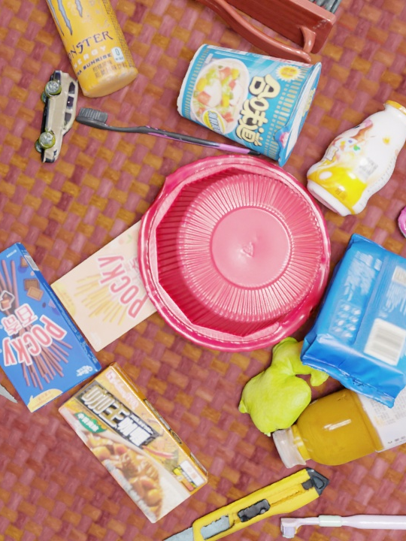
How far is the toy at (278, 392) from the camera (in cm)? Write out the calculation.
Opposite edges: (302, 342), (248, 413)
True size ~ 8.7 cm
Apparent size = sqrt((302 - 248)**2 + (413 - 342)**2) = 89 px
Focal length ~ 690 px
Depth = focal length * true size / apparent size = 690 * 8.7 / 89 = 67.4 cm
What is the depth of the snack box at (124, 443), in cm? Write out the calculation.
Opposite edges: (85, 385), (183, 501)
True size ~ 15.7 cm
Apparent size = sqrt((183 - 85)**2 + (501 - 385)**2) = 152 px
Depth = focal length * true size / apparent size = 690 * 15.7 / 152 = 71.3 cm
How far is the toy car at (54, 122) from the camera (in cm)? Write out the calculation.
Opposite edges: (63, 71), (52, 162)
True size ~ 9.2 cm
Apparent size = sqrt((63 - 52)**2 + (162 - 71)**2) = 92 px
Depth = focal length * true size / apparent size = 690 * 9.2 / 92 = 69.0 cm
